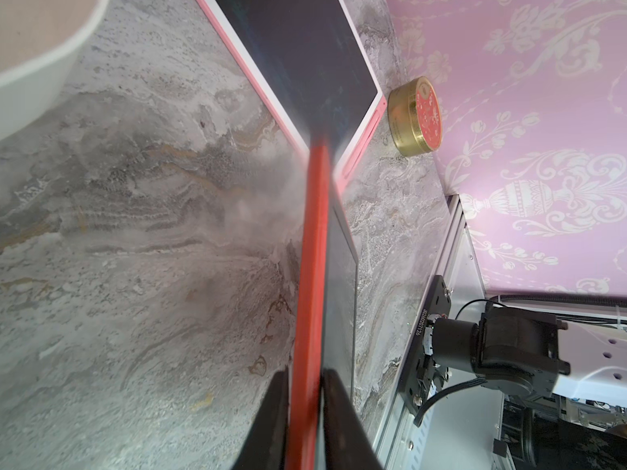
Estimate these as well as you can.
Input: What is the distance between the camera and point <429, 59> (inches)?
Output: Somewhere near 18.6 in.
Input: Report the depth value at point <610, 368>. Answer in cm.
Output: 28.0 cm from the camera.
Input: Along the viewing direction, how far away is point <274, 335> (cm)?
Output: That's 21.5 cm.
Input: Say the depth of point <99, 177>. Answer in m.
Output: It's roughly 0.139 m from the lens.
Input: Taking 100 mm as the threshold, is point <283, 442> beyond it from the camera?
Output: no
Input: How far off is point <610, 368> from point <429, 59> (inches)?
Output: Estimated: 18.2 in.
